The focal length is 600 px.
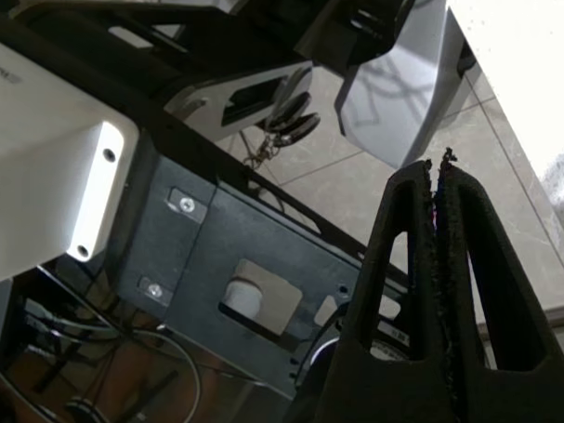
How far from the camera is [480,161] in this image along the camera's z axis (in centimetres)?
135.0

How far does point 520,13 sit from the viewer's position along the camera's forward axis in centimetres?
33.7

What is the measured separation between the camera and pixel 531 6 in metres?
0.332

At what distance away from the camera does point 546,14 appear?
33.0cm

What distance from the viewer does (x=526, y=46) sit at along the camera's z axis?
345mm

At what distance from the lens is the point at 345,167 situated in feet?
4.943
